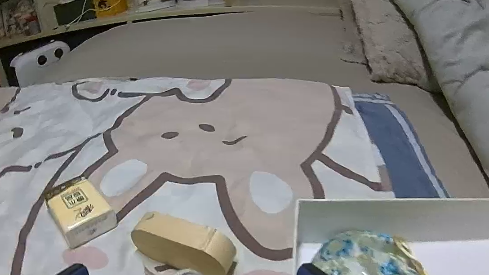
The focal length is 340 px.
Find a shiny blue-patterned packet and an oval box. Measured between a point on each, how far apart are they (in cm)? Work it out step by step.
Shiny blue-patterned packet: pixel (364, 263), depth ≈ 21.2 cm
Oval box: pixel (184, 243), depth ≈ 25.5 cm
Gap in the image plane ≈ 12.9 cm
Depth gap = 25.5 − 21.2 = 4.3 cm
Straight-line distance = √(gap in the image plane² + depth gap²) = √(12.9² + 4.3²) = 13.6 cm
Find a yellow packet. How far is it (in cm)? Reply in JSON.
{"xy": [81, 212], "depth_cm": 30.5}
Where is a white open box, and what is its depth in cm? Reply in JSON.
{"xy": [413, 219], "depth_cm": 24.0}
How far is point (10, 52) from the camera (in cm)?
120.3
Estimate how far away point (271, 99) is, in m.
0.469
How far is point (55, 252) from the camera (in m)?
0.299
